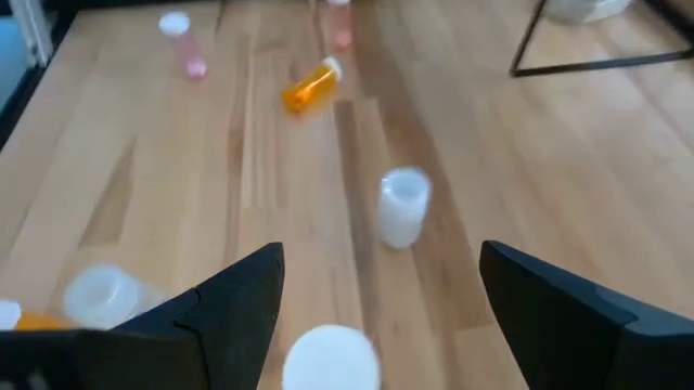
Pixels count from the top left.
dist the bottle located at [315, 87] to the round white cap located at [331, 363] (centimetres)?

26.0 centimetres

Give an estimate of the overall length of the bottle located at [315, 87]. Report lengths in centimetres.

6.7 centimetres

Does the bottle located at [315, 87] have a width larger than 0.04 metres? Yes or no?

No

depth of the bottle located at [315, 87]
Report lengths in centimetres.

34.5 centimetres

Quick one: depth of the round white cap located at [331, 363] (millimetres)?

162 millimetres

